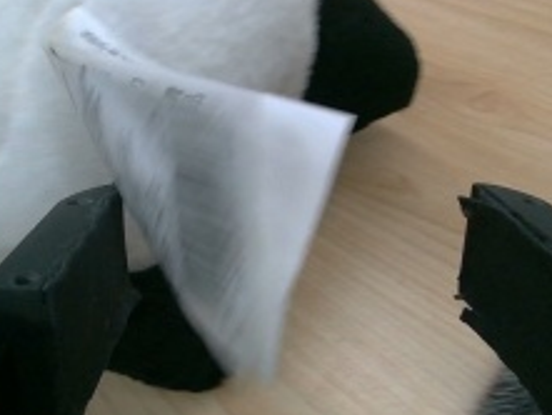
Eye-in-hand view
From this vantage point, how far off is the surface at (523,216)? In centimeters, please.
8.5 centimeters.

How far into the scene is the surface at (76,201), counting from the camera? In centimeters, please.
9.2 centimeters.

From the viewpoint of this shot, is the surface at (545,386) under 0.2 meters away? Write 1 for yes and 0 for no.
1

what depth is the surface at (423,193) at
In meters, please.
0.223 meters.

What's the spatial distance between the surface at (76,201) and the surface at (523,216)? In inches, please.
2.9 inches.

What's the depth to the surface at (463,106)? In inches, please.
9.7 inches.

